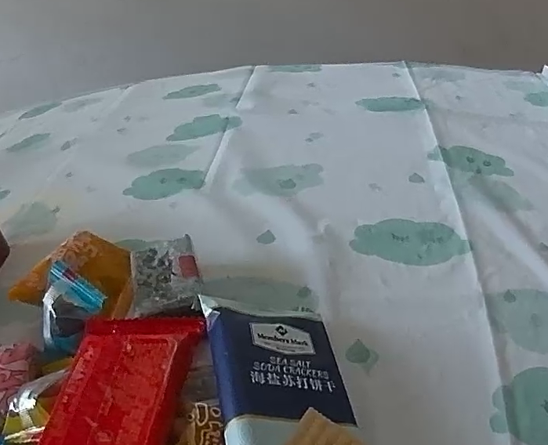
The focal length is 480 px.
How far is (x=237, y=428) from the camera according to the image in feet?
0.518

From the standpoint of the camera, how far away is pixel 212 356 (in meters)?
0.211

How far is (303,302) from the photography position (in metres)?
0.253

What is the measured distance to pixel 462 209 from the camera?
30.7cm

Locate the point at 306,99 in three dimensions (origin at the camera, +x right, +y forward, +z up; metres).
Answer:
(0.032, 0.481, 0.126)

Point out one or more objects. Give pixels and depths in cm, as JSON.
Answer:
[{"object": "red packet", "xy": [116, 421], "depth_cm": 17.1}, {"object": "blue soda cracker pack", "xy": [292, 428], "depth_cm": 16.4}, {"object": "pink wrapped cake", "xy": [2, 379], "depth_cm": 20.3}, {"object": "orange pack", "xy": [74, 258], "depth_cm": 26.3}]

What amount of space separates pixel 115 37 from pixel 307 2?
0.520m

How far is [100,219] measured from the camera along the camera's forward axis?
1.154 feet

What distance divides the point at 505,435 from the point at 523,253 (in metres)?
0.129

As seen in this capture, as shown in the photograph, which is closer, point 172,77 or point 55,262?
point 55,262

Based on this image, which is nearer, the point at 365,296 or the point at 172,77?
the point at 365,296

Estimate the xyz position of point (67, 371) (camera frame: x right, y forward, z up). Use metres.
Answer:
(-0.097, 0.203, -0.066)

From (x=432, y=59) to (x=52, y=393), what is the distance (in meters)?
1.176

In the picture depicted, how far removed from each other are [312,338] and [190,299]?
6.2 centimetres

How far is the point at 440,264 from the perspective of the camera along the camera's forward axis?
0.266m

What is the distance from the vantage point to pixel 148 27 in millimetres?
1212

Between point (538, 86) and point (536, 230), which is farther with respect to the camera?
point (538, 86)

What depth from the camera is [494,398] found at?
192 mm
